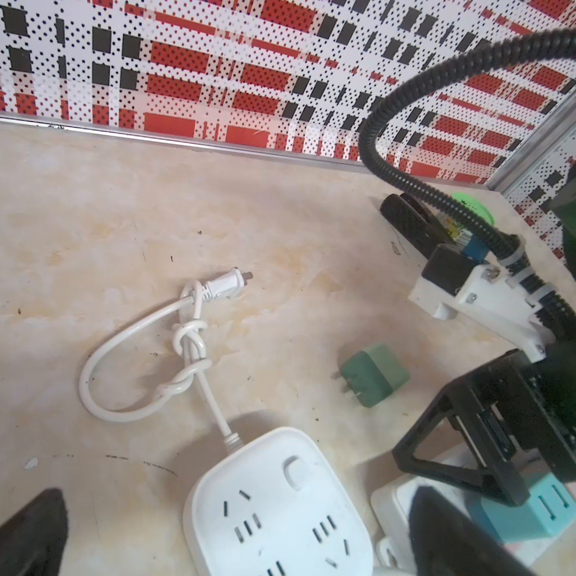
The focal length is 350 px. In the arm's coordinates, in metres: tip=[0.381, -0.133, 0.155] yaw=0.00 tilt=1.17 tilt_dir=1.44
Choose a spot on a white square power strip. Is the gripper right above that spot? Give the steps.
White square power strip: at (280, 545)
Where the gripper would land: (160, 568)
Gap right in the image ≈ 0.064 m
Gap up in the image ≈ 0.009 m
Image right, in the arm's axes = (cos(yaw), sin(yaw)) = (cos(0.00), sin(0.00)) = (1.000, 0.000)
Image up, in the arm's axes = (-sin(yaw), cos(yaw)) = (0.000, 1.000)
Move = gap right × image right + gap up × image up = 0.064 × (1.000, 0.000) + 0.009 × (0.000, 1.000) = (0.064, 0.009) m
New position = tip + move = (0.381, -0.133) + (0.064, 0.009) = (0.445, -0.124) m
Distance to move = √(0.064² + 0.009²) = 0.065 m
Lined up (within 0.02 m)? 0.065 ≥ 0.02, so no
